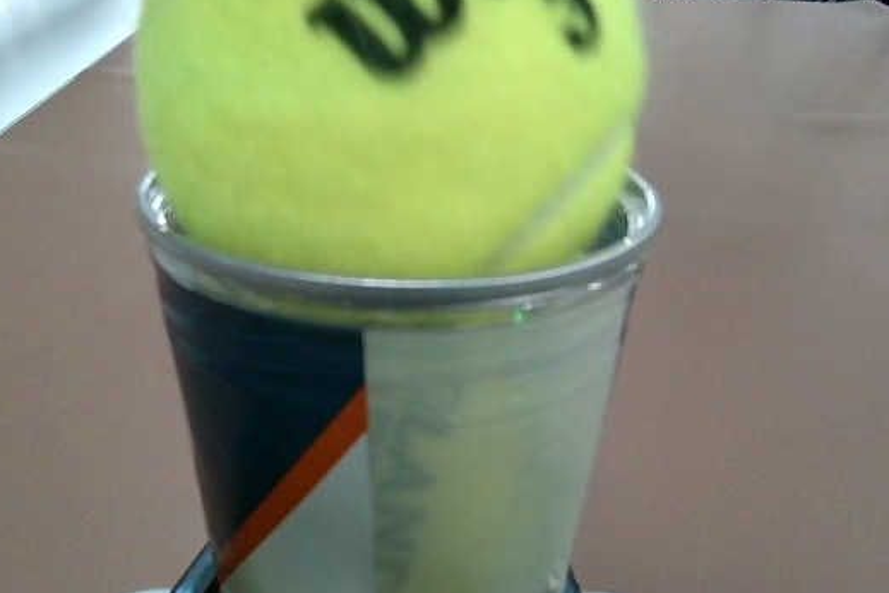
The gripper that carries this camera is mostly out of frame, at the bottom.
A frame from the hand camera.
**how far is the hand from the tennis-ball can at the finger tips**
9.7 cm

**From the tips of the fingers, how far is it to the yellow-green tennis ball?**
12.7 cm

